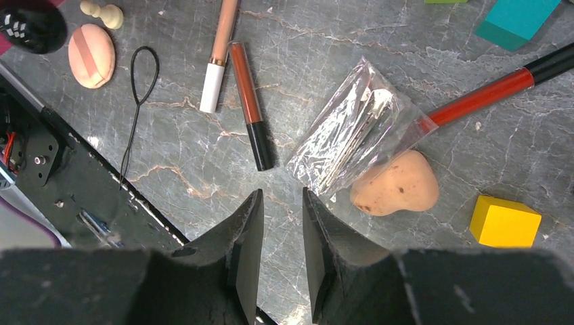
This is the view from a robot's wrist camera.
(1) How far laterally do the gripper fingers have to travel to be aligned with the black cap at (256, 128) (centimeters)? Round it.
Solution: left 2 centimeters
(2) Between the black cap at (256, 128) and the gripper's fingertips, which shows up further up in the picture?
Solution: the black cap at (256, 128)
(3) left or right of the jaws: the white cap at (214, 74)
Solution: left
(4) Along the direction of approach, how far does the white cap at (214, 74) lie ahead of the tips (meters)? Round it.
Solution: around 0.12 meters
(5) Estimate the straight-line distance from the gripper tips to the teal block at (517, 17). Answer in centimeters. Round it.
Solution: around 15 centimeters
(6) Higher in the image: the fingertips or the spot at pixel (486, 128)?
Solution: the spot at pixel (486, 128)
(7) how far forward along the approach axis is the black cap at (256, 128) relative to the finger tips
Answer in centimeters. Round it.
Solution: around 8 centimeters
